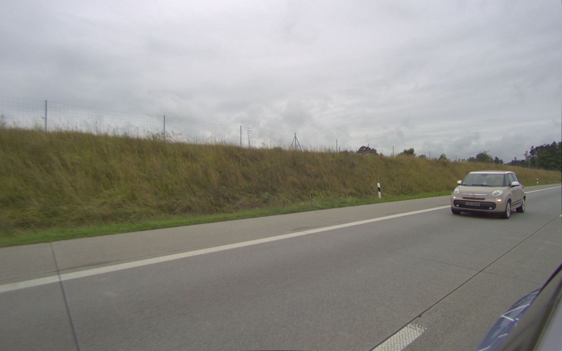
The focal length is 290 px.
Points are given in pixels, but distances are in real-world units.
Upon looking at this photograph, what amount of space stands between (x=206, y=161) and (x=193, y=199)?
341cm

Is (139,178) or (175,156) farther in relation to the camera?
(175,156)

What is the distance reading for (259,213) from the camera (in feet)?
33.7

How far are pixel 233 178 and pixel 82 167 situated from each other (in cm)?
656

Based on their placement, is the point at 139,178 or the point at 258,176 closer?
the point at 139,178

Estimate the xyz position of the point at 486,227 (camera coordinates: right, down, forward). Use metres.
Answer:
(5.80, 1.47, 8.04)

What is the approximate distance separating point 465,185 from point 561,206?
629 centimetres

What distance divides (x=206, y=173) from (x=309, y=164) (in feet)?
27.5

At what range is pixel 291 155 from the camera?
66.2 ft

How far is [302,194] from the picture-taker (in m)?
17.0

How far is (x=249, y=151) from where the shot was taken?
18.3 meters

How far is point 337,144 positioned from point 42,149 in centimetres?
2042

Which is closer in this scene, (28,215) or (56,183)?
(28,215)

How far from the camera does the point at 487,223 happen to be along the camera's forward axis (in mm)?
8689

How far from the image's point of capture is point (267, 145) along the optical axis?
20377 millimetres

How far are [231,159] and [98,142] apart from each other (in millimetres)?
6513

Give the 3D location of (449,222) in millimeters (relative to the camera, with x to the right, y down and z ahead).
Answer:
(5298, 1492, 8948)

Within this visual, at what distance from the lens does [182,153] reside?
1525 cm

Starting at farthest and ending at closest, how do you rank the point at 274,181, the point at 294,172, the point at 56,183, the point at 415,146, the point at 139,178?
the point at 415,146, the point at 294,172, the point at 274,181, the point at 139,178, the point at 56,183

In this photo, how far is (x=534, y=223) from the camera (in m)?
8.71

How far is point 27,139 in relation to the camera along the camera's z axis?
37.4ft

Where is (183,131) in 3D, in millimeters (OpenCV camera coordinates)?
(-5349, -2230, 16666)

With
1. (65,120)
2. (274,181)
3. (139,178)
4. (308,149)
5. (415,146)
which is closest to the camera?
(139,178)
